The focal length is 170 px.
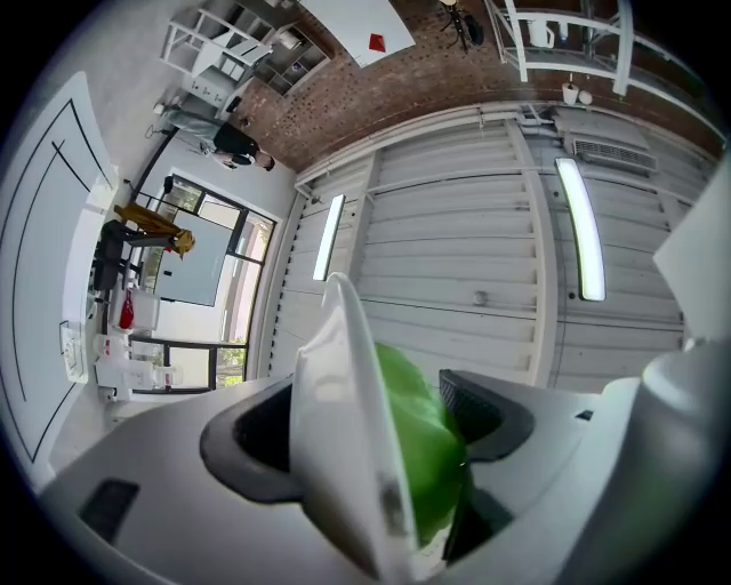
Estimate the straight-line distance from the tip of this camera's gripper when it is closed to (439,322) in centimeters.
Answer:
155.5

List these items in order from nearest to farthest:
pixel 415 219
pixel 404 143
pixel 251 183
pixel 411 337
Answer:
pixel 411 337 → pixel 415 219 → pixel 404 143 → pixel 251 183

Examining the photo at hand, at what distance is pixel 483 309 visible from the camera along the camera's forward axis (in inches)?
51.79

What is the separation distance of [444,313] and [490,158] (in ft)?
6.14

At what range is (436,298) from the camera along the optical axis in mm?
1558

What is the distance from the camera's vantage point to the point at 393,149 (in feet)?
7.38

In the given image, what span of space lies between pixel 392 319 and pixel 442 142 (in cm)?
244.7

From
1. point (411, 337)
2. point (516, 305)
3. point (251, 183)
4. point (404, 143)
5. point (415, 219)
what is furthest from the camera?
point (251, 183)

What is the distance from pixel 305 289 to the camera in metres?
2.66

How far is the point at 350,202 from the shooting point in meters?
2.50

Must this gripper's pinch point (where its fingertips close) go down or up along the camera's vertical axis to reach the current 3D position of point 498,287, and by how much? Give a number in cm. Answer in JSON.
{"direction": "up", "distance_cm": 8.5}

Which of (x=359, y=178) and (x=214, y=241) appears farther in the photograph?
(x=359, y=178)

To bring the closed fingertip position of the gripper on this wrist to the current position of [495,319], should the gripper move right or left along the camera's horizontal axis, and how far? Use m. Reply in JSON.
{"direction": "right", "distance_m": 1.056}

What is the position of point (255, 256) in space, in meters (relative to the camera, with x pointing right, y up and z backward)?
(-2.177, 0.669, -2.955)

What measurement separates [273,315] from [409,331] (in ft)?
8.40

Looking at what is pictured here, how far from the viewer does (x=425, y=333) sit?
1554 millimetres

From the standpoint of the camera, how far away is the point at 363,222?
6.825 ft

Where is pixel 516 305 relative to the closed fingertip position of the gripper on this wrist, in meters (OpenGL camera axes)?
(1.222, -0.067, -1.057)

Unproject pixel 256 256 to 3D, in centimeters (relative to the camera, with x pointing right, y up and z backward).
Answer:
(-217.0, 67.4, -298.2)

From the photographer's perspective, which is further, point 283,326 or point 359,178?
point 283,326

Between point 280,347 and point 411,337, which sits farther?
point 280,347

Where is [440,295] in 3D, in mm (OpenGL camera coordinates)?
(676, -40, -1546)

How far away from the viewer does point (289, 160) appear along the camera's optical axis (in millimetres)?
2735

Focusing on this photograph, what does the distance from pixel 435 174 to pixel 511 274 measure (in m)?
1.46

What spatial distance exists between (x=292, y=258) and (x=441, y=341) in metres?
2.84

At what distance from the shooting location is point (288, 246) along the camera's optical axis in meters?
3.13

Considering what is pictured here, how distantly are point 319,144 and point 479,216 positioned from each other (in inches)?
108.13
